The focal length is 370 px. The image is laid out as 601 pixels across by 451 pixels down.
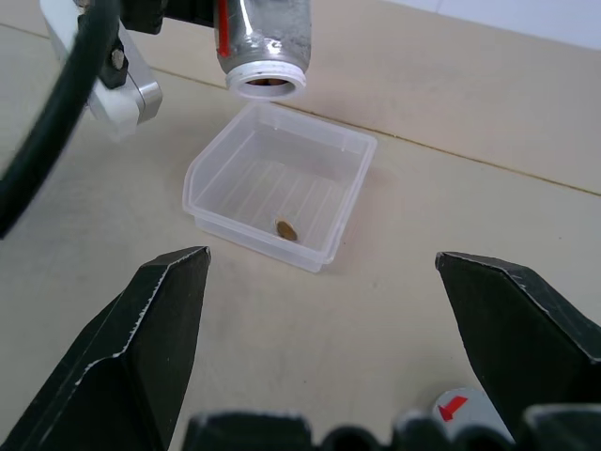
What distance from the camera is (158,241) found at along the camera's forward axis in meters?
0.238

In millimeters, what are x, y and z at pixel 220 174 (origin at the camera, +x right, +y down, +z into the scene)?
(-52, -34, 255)

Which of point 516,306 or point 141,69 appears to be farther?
point 141,69

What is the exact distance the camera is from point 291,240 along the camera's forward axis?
0.823 ft

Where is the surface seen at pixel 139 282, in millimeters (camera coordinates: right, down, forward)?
(-30, 11, 71)

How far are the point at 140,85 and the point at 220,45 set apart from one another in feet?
0.195

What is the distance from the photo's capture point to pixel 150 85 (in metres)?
0.160

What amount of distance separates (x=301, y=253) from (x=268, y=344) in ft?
0.188

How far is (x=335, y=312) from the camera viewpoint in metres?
0.221

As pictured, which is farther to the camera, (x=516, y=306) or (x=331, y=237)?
(x=331, y=237)

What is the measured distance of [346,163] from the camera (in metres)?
0.297

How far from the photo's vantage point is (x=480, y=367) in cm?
8.3

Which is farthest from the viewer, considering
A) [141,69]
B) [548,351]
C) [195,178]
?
[195,178]

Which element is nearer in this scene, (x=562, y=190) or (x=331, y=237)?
(x=331, y=237)

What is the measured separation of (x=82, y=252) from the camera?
22.6 cm

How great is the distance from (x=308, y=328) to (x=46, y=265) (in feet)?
0.520

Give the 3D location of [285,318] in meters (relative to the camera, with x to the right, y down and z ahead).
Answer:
(-0.006, 0.055, 0.215)

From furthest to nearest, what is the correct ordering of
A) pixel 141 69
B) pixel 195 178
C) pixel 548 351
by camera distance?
1. pixel 195 178
2. pixel 141 69
3. pixel 548 351

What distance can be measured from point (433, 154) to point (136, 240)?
26.4 centimetres

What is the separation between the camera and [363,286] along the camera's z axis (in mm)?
236

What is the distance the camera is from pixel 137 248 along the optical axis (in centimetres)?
23.3

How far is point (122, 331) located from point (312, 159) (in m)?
0.266

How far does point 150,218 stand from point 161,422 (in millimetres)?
202
